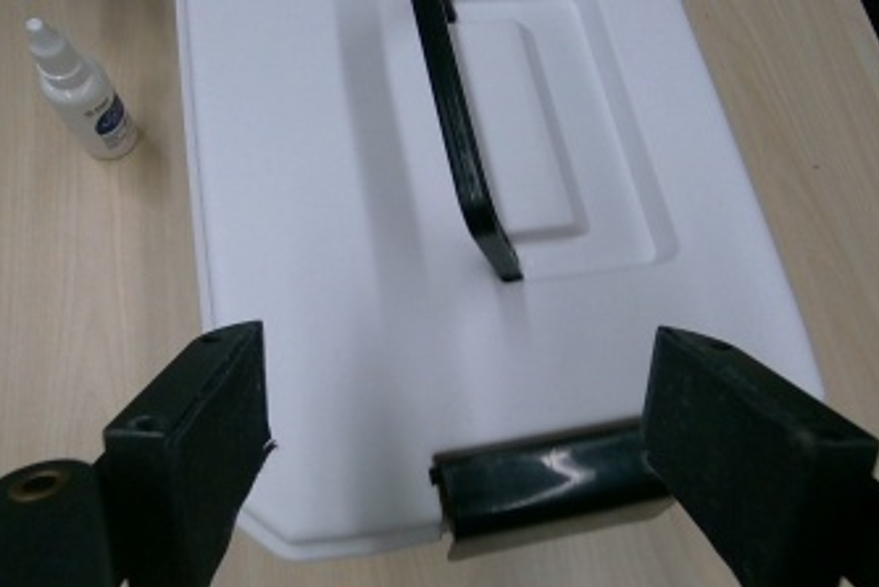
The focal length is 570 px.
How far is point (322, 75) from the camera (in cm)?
18.0
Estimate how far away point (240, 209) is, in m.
0.17
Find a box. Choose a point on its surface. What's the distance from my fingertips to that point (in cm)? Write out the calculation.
Where the fingertips would meet: pixel (444, 349), depth ≈ 11.2 cm
Box: pixel (369, 264), depth ≈ 16.4 cm
Ahead = object depth - fingertip depth = 16.4 - 11.2 = 5.2 cm
Right of the fingertips ≈ -1.7 cm
Down from the fingertips ≈ -2.1 cm
Distance = √(ahead² + right² + down²) = √(5.2² + (-1.7)² + (-2.1)²) = 5.9 cm
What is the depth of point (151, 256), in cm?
31.0
